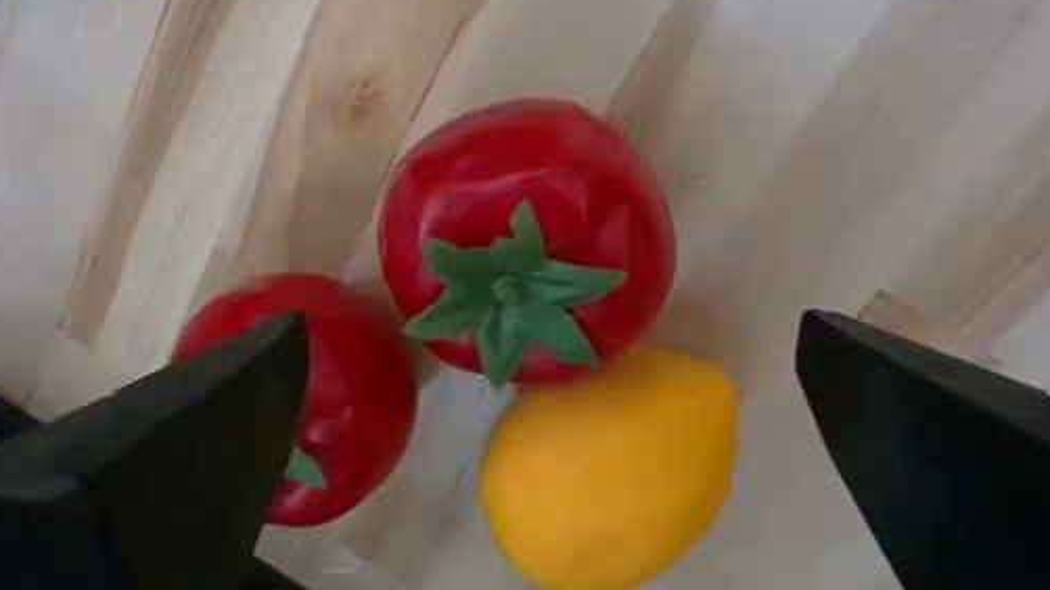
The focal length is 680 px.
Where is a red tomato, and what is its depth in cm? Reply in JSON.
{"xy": [523, 227], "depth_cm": 13.5}
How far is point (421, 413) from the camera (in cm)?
22.8
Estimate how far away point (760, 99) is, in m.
0.178
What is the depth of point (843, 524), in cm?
20.8
